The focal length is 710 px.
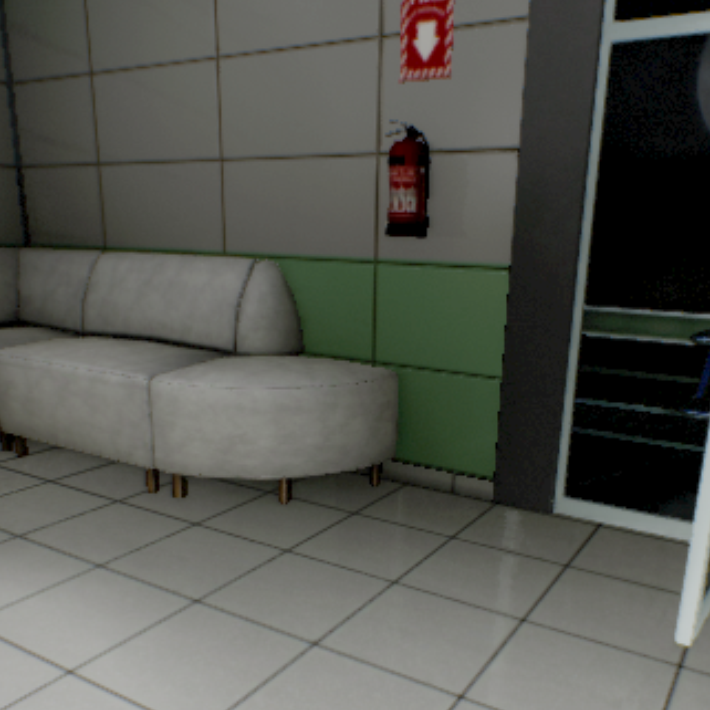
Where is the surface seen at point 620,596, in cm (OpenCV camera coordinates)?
(97, 88, 243)

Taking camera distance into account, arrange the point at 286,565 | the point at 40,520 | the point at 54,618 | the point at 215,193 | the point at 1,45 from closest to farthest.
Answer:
the point at 54,618, the point at 286,565, the point at 40,520, the point at 215,193, the point at 1,45

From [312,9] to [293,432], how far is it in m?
2.04

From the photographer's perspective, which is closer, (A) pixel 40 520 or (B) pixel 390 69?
(A) pixel 40 520

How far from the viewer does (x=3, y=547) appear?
2.81 m

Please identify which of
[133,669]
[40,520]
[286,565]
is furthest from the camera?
[40,520]

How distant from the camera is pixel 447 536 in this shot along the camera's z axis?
2958mm

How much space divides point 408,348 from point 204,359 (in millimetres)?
1029

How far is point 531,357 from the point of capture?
3.21 m

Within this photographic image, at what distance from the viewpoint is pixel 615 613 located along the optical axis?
90.7 inches

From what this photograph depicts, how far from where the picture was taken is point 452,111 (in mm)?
3334

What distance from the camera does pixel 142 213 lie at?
4482 millimetres

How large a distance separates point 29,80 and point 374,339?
2.94 metres

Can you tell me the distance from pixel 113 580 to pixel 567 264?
2228mm

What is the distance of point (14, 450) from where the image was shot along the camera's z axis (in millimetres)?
4137

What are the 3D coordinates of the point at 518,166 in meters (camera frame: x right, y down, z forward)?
(0.71, -0.78, 3.16)

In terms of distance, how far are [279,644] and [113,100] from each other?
3.54 metres

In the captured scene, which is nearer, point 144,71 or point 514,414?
point 514,414

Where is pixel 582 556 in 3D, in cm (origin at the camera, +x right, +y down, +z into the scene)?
(94, 83, 277)

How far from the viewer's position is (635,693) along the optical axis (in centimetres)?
186

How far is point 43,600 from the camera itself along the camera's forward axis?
238cm

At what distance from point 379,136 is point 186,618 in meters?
2.38

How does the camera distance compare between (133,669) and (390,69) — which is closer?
(133,669)
